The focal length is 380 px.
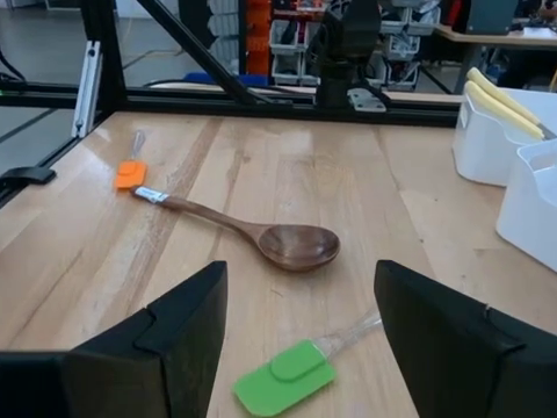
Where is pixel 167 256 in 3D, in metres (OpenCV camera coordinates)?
(-0.096, 0.040, 0.320)

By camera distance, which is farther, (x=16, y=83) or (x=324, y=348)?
(x=16, y=83)

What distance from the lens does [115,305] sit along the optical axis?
270mm

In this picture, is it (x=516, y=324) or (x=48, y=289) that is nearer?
(x=516, y=324)

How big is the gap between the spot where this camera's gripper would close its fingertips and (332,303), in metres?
0.19

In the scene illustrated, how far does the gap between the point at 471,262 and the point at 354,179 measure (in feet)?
0.54

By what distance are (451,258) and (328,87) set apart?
0.35 metres

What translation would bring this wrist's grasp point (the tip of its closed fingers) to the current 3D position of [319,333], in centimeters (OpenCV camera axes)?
(2.2, 6.7, 15.1)

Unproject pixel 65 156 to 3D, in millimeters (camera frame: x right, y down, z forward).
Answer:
(-271, -67, 465)

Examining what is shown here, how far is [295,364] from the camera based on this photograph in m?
0.23

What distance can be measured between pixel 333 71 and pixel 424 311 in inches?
21.71

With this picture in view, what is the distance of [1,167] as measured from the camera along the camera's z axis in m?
1.99

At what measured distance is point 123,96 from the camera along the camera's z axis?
0.60m

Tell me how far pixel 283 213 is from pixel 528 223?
219 mm

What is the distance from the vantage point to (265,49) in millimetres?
2366

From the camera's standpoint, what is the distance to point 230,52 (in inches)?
98.09

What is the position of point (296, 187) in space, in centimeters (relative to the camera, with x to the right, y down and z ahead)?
(2.0, -2.4, 42.9)

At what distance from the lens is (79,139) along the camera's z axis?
51.0 cm

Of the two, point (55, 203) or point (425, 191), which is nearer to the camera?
point (55, 203)

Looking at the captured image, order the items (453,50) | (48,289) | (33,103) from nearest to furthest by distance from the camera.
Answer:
(48,289) < (33,103) < (453,50)

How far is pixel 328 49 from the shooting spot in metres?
0.55

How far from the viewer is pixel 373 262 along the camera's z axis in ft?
1.07

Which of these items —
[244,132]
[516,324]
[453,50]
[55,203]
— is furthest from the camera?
[453,50]

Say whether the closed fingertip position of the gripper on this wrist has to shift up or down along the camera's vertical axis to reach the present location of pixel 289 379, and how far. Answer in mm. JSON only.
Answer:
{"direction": "down", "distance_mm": 82}

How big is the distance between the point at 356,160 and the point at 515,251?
21.1 cm

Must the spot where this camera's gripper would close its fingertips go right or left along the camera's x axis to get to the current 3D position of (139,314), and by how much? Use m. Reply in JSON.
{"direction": "left", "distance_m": 0.033}

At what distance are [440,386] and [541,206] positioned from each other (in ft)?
1.02
